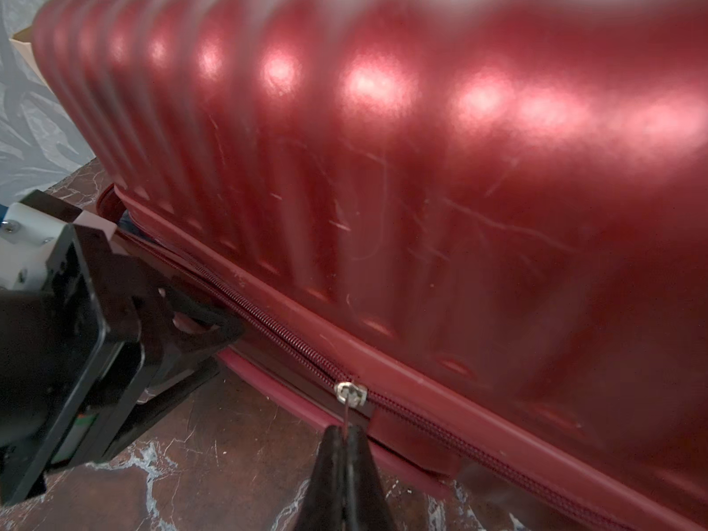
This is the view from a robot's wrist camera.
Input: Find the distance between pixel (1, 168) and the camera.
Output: 18.4 inches
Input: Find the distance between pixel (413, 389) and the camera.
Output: 4.6 inches
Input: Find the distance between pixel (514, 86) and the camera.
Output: 2.1 inches
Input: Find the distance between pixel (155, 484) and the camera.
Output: 8.6 inches
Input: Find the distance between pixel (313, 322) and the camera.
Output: 5.2 inches
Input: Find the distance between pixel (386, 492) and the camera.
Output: 8.3 inches
